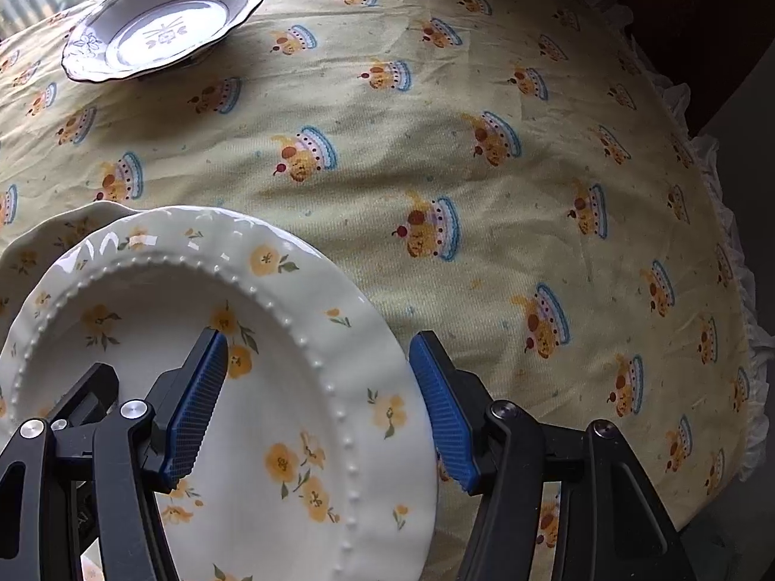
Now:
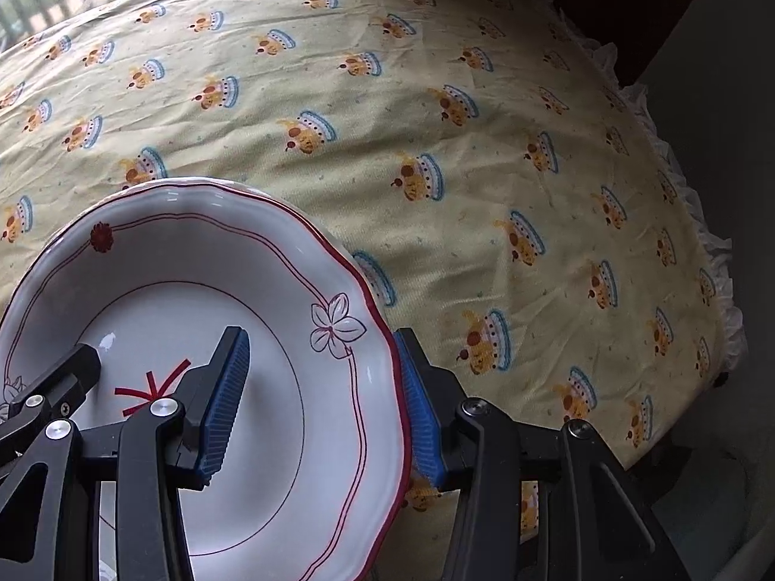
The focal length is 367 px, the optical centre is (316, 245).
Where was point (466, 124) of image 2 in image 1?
[503, 164]
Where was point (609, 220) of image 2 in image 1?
[654, 305]
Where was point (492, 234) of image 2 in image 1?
[507, 313]
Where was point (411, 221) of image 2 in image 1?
[407, 284]
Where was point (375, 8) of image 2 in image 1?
[419, 10]
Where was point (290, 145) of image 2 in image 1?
[280, 168]
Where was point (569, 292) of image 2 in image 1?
[585, 394]
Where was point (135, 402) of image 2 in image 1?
hidden
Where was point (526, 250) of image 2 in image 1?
[546, 337]
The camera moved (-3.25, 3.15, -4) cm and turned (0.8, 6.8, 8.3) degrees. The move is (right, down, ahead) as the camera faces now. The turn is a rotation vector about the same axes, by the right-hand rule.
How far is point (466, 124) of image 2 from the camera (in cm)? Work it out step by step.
In image 1: (503, 164)
Lens distortion: too large to triangulate
Depth ≈ 25.2 cm
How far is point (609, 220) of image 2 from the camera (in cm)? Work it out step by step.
In image 1: (654, 305)
Lens distortion: too large to triangulate
Depth ≈ 22.9 cm
